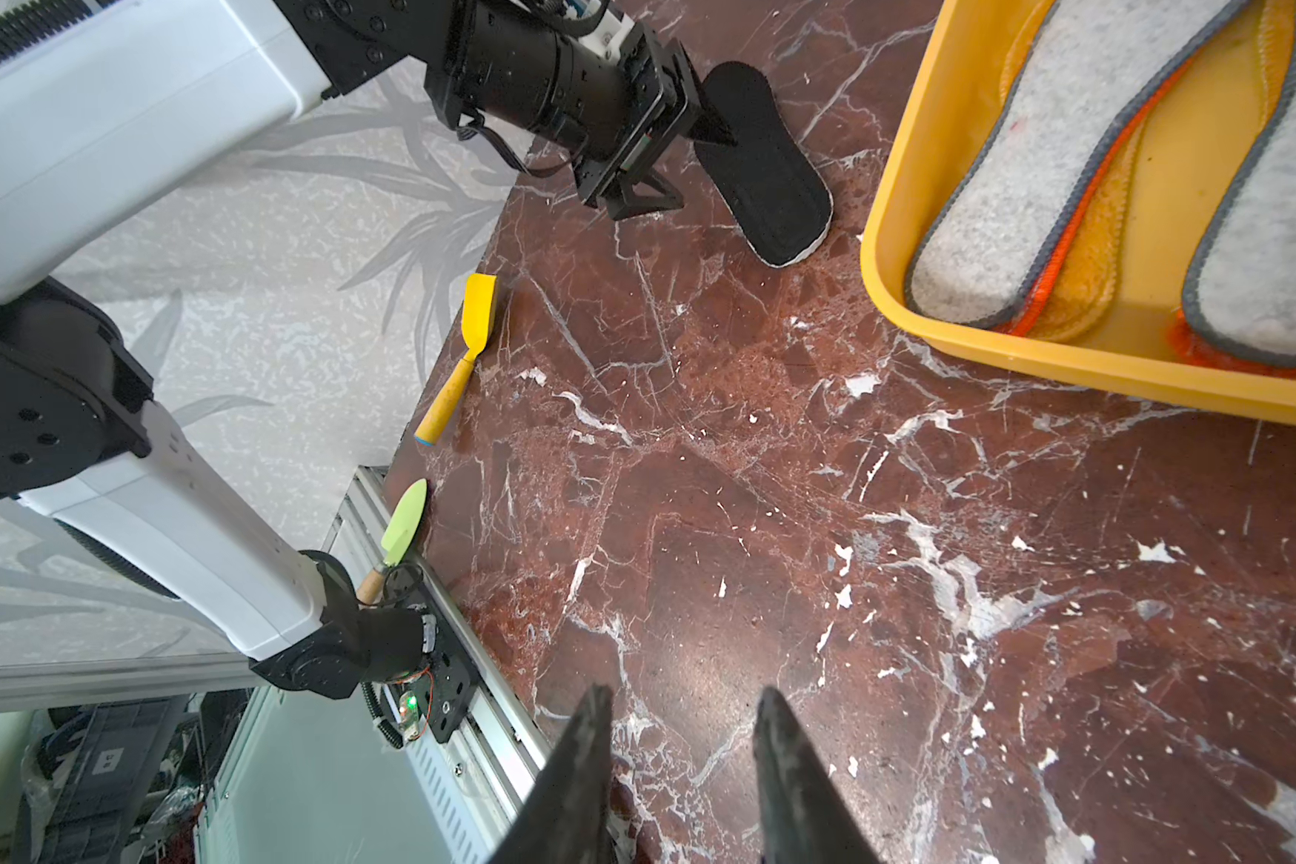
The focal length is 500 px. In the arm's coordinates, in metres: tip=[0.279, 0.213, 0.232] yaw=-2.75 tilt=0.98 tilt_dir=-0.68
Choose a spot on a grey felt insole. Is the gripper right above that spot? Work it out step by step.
Grey felt insole: pixel (1125, 25)
Spot straight below the gripper: (925, 651)
Error right in the picture ≈ 0.143 m
Error up in the picture ≈ 0.279 m
Picture right, in the arm's axes = (cos(yaw), sin(yaw)) = (cos(-2.75), sin(-2.75)) = (-0.924, -0.382)
Picture up, in the arm's axes = (-sin(yaw), cos(yaw)) = (0.382, -0.924)
Move = error right × picture right + error up × picture up = 0.143 × (-0.924, -0.382) + 0.279 × (0.382, -0.924) = (-0.026, -0.312) m
New position = tip + move = (0.279, 0.213) + (-0.026, -0.312) = (0.253, -0.099) m
Length of the move = √((-0.026)² + (-0.312)²) = 0.313 m
Lined up (within 0.02 m)? 0.313 ≥ 0.02, so no
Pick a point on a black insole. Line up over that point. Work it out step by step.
Black insole: pixel (775, 192)
Spot straight below the gripper: (925, 651)
Error right in the picture ≈ -0.058 m
Error up in the picture ≈ 0.307 m
Picture right, in the arm's axes = (cos(yaw), sin(yaw)) = (cos(-2.75), sin(-2.75)) = (-0.924, -0.382)
Picture up, in the arm's axes = (-sin(yaw), cos(yaw)) = (0.382, -0.924)
Move = error right × picture right + error up × picture up = -0.058 × (-0.924, -0.382) + 0.307 × (0.382, -0.924) = (0.171, -0.262) m
New position = tip + move = (0.279, 0.213) + (0.171, -0.262) = (0.450, -0.049) m
Length of the move = √(0.171² + (-0.262)²) = 0.313 m
Lined up before the move (within 0.02 m)? 0.313 ≥ 0.02, so no
